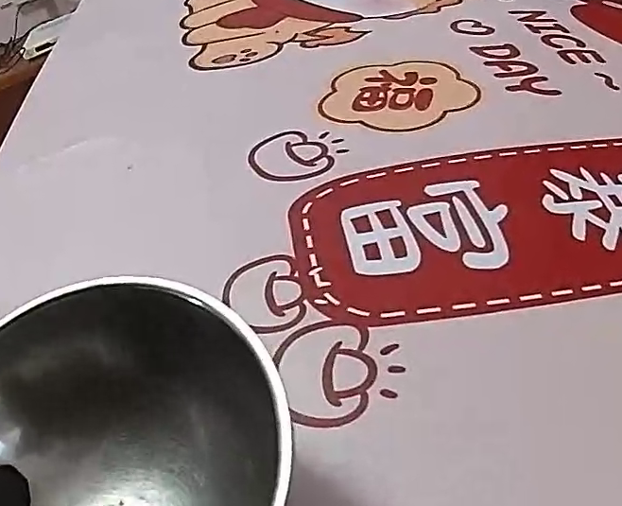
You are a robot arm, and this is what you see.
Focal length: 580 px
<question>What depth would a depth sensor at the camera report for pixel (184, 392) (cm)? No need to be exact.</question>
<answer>Its depth is about 15 cm.</answer>
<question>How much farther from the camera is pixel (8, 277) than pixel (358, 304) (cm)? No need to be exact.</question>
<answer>Estimated 5 cm.</answer>
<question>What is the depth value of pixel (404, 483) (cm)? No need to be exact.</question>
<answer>I'd say 16 cm.</answer>
